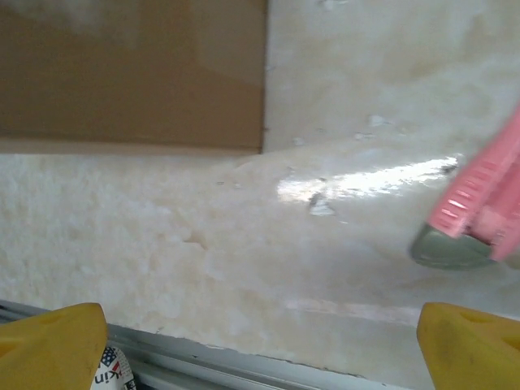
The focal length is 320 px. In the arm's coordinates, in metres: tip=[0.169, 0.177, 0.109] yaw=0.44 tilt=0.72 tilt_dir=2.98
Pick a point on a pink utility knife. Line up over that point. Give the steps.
Pink utility knife: at (472, 229)
Where the gripper would land: (369, 251)
Offset right in the picture ~ 0.047 m
Offset up in the picture ~ 0.019 m
Picture right, in the arm's axes = (cos(yaw), sin(yaw)) = (cos(0.44), sin(0.44)) = (0.905, 0.426)
Picture up, in the arm's axes = (-sin(yaw), cos(yaw)) = (-0.426, 0.905)
Move = offset right * picture right + offset up * picture up = 0.047 * (0.905, 0.426) + 0.019 * (-0.426, 0.905) = (0.034, 0.037) m
New position = tip + move = (0.169, 0.177) + (0.034, 0.037) = (0.203, 0.214) m
Distance to move = sqrt(0.034**2 + 0.037**2) = 0.050 m
Already lined up (within 0.02 m)? 0.050 >= 0.02, so no
